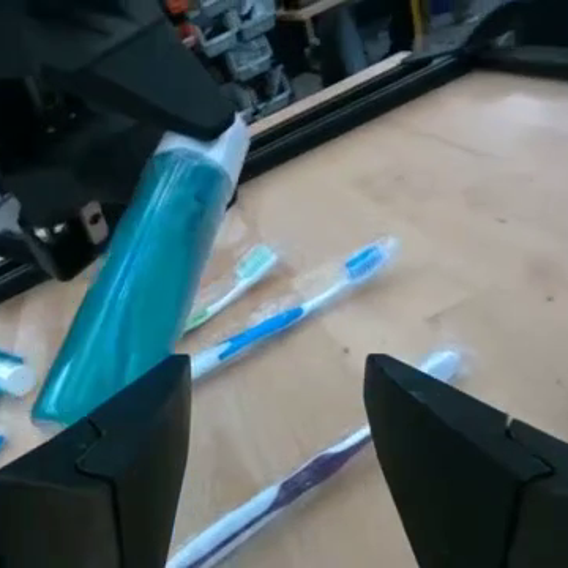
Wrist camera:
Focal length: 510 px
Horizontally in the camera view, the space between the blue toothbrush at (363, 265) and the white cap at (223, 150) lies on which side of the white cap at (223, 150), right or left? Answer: right
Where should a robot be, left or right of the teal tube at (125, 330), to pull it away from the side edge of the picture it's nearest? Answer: right
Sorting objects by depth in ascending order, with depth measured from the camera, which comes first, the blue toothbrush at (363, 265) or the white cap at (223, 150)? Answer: the white cap
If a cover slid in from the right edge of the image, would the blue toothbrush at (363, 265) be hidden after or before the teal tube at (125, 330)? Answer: before
